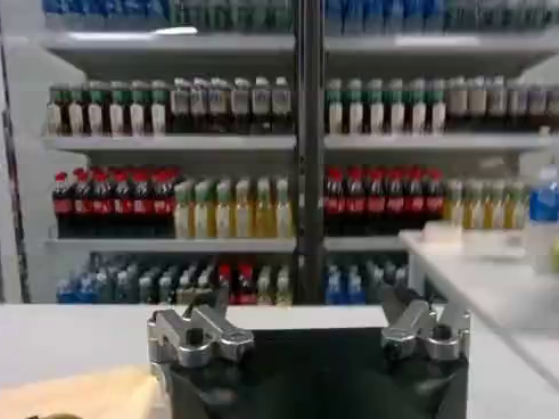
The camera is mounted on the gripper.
> Which one's nearer, the spot at pixel (165,40) or the spot at pixel (62,259)?
I'd say the spot at pixel (165,40).
> Which of these two is further from the camera: the spot at pixel (311,318), the spot at pixel (182,226)?
That's the spot at pixel (182,226).
> Estimate the distance from the camera to the spot at pixel (111,318).
0.55 m, roughly.
> How far into the scene is the spot at pixel (347,235), counting from the camera?
1.33 m or so.
